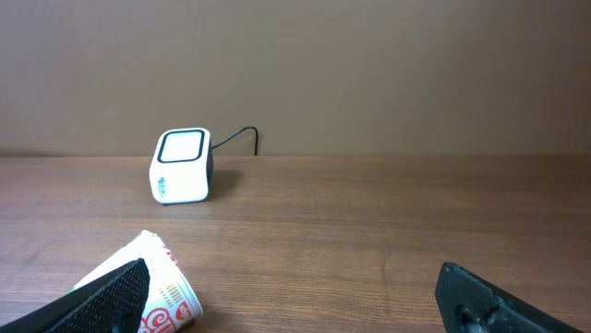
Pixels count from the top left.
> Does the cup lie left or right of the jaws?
Left.
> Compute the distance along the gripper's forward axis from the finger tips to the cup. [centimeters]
9.9 centimeters.
